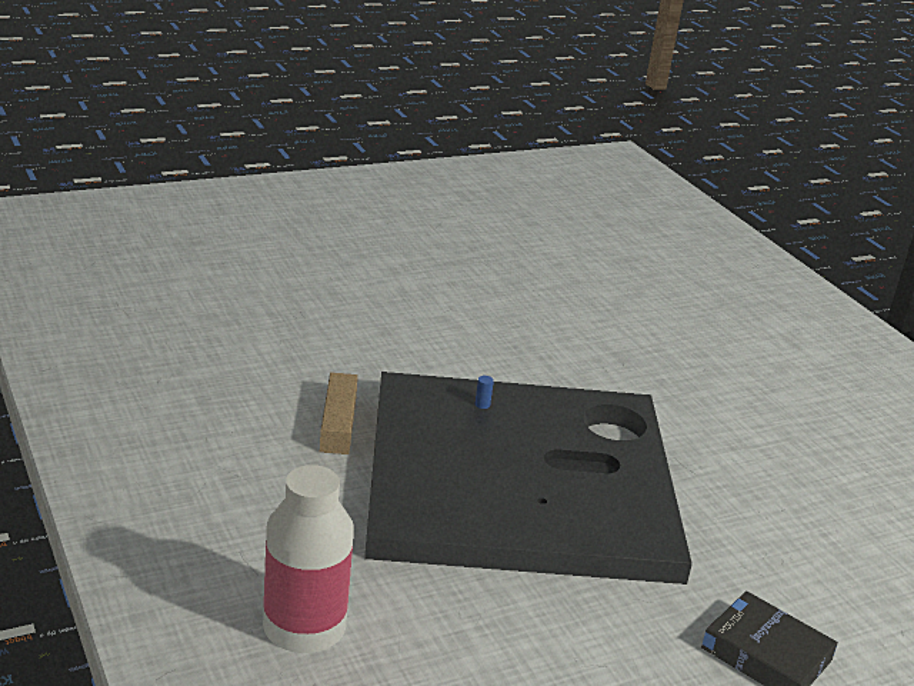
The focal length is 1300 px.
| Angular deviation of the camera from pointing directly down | 60° |
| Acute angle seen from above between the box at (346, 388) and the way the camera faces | 3° |
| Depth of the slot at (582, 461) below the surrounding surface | 8 millimetres |
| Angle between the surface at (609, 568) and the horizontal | 90° |
